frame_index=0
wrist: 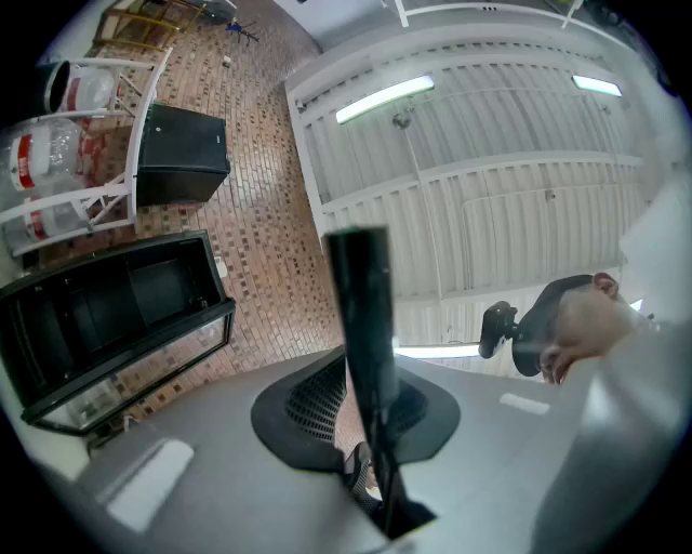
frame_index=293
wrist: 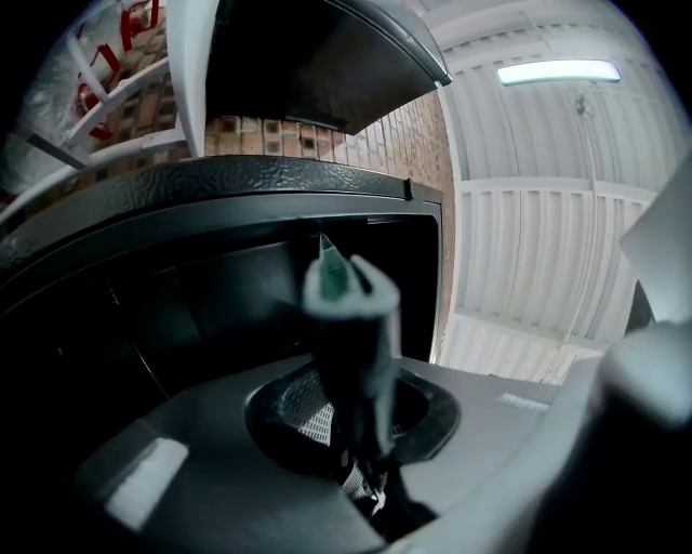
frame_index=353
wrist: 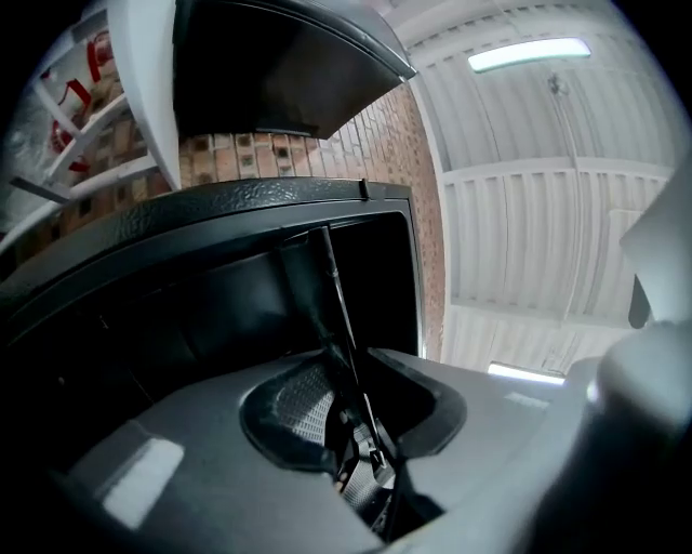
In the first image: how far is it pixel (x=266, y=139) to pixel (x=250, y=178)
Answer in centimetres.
roughly 61 centimetres
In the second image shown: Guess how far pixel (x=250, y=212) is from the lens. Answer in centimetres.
roughly 7 centimetres
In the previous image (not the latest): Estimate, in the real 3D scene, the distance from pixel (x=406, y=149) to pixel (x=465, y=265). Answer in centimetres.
roughly 159 centimetres
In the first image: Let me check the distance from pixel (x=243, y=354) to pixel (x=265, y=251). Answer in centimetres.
roughly 84 centimetres
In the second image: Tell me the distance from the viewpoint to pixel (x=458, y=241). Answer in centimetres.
roughly 143 centimetres
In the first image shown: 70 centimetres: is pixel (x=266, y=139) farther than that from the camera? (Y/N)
Y
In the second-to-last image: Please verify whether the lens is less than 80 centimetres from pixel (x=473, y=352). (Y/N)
N
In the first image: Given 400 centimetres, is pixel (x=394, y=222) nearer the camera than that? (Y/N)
Y
